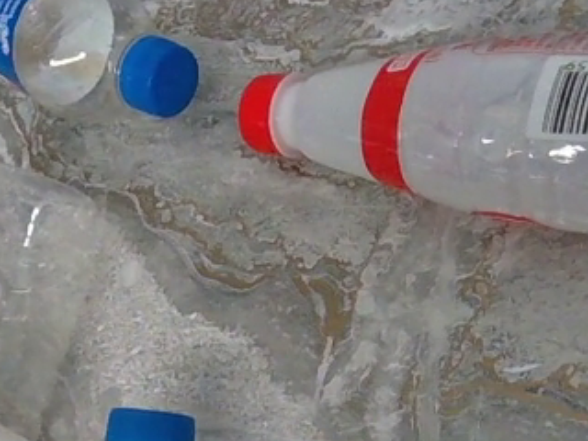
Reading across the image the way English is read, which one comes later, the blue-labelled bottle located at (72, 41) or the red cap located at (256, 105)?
the red cap

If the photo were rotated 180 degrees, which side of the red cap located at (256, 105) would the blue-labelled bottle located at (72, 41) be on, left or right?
right

